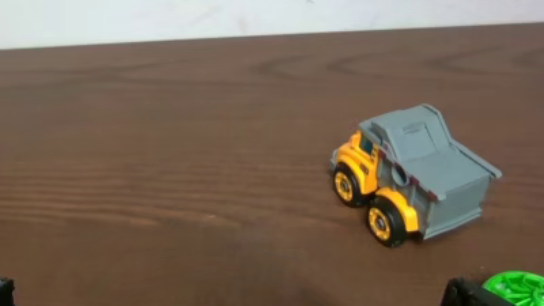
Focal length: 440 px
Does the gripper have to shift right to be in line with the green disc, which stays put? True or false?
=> True.
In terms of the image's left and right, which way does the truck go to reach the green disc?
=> Right.
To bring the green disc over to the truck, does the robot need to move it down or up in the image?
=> Up.
